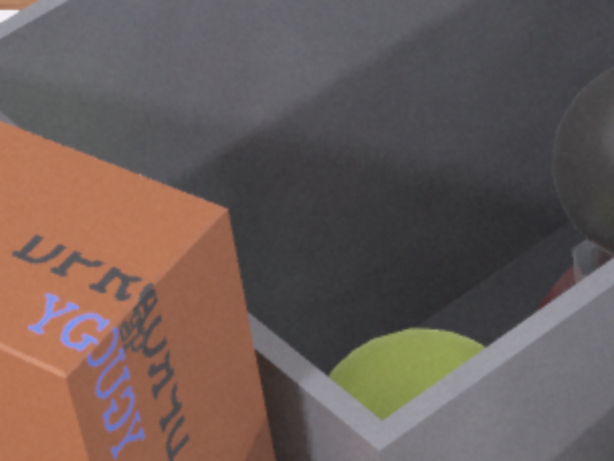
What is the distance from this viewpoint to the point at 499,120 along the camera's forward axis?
79.8 centimetres

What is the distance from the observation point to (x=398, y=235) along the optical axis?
0.79 metres

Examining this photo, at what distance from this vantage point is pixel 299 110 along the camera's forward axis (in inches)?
28.53

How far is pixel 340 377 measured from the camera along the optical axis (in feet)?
2.18

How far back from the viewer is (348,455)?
514mm
